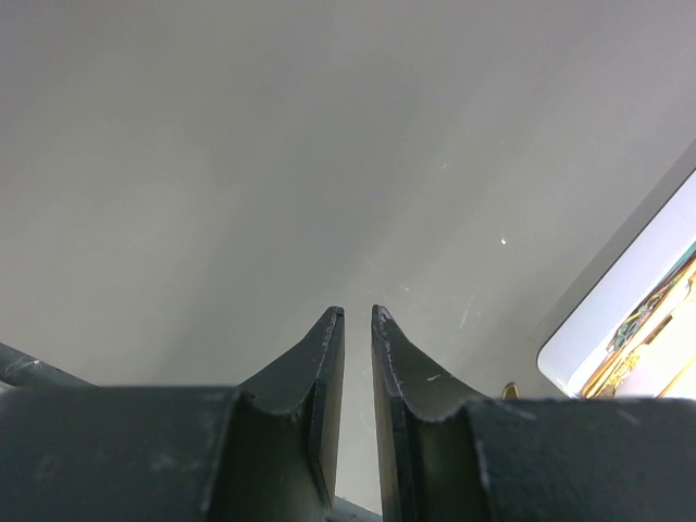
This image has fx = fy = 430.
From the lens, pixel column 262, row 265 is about 10 in away.
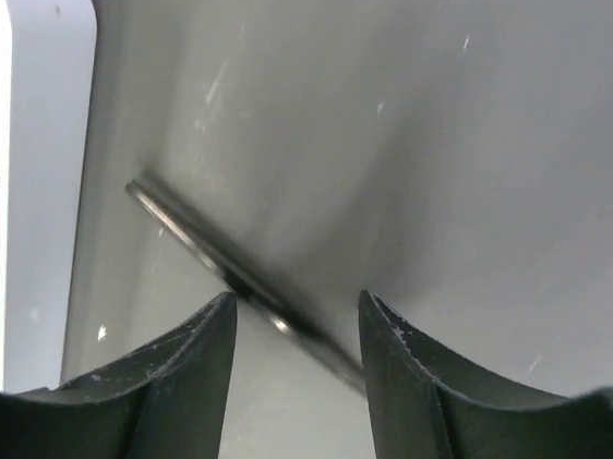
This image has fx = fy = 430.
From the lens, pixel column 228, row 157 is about 5 in away.
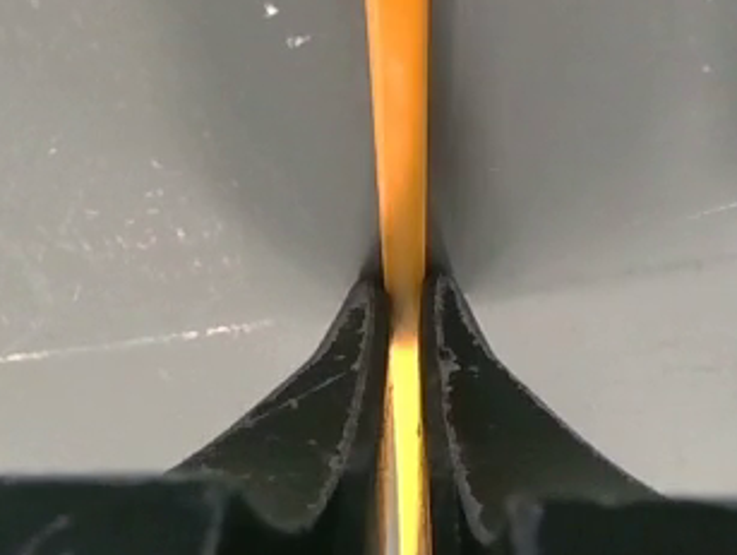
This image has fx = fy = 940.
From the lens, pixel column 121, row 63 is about 4 in away.
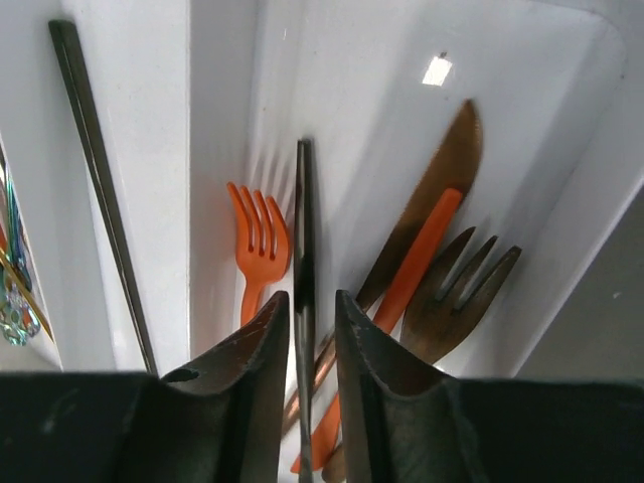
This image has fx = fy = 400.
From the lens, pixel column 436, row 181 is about 5 in away.
